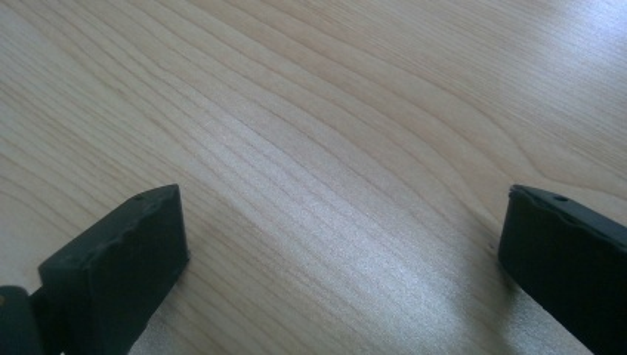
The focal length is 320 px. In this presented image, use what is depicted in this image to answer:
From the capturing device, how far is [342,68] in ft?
0.424

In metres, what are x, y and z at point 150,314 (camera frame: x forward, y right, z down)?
(0.070, -0.036, 0.030)

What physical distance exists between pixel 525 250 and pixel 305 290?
0.188 feet

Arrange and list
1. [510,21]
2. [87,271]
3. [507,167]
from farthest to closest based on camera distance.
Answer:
[510,21] > [507,167] > [87,271]

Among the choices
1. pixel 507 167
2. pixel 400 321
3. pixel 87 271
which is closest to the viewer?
pixel 87 271

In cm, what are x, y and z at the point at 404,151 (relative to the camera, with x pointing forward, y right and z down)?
(11.2, 3.2, -0.9)

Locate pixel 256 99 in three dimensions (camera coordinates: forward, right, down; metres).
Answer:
(0.122, -0.021, -0.029)

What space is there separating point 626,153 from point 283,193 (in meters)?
0.120

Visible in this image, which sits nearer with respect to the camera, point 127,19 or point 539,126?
point 539,126

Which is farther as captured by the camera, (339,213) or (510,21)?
(510,21)

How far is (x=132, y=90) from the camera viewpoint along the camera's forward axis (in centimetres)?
12.5

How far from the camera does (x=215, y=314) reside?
9.1cm

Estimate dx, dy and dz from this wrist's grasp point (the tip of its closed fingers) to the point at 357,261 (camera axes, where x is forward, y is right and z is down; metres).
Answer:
(-0.016, 0.004, 0.019)

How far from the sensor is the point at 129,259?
62mm

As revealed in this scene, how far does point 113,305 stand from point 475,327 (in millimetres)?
89

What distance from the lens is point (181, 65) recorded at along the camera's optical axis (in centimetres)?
13.0

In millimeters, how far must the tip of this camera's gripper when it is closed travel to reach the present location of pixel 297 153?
20

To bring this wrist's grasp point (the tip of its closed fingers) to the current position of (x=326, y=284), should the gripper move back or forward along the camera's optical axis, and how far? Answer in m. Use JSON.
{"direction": "back", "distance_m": 0.019}

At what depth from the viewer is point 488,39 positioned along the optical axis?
13.7 cm

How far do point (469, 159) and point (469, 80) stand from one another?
0.036 metres

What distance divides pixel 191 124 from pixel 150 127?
1.5cm

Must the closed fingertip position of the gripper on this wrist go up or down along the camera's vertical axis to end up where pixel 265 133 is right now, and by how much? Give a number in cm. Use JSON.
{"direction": "up", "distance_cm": 2.2}

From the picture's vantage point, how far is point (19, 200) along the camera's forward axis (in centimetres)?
10.5

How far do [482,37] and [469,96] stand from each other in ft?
0.114

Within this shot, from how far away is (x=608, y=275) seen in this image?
0.057 metres

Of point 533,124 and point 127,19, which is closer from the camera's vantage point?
point 533,124

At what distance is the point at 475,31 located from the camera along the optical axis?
139 mm
